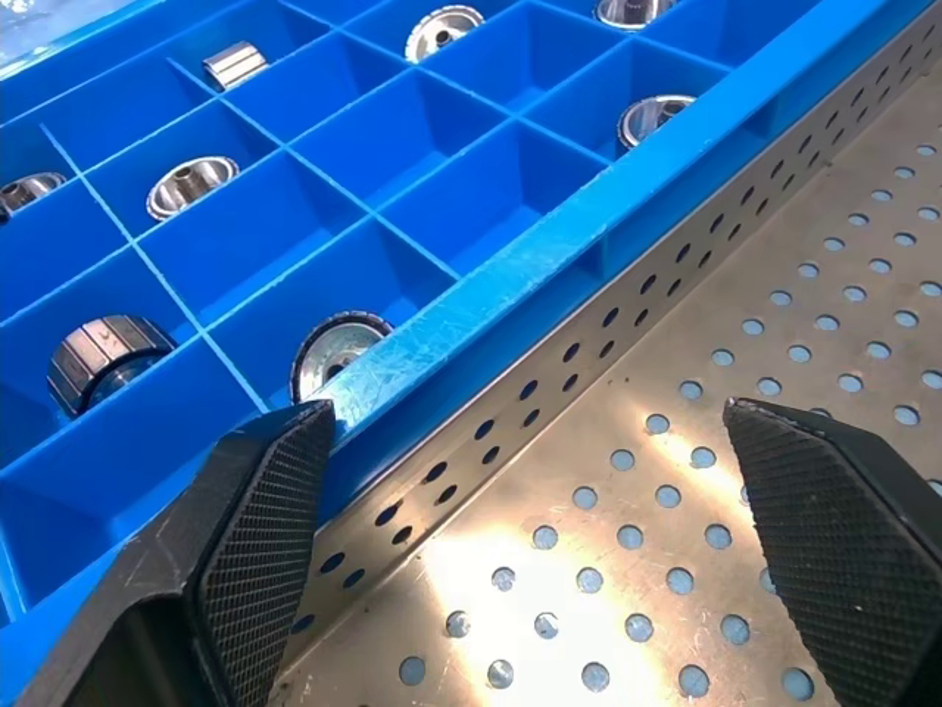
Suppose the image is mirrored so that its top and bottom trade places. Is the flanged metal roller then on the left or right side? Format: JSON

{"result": "left"}

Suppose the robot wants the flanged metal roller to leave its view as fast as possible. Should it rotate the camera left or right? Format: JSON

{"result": "right"}

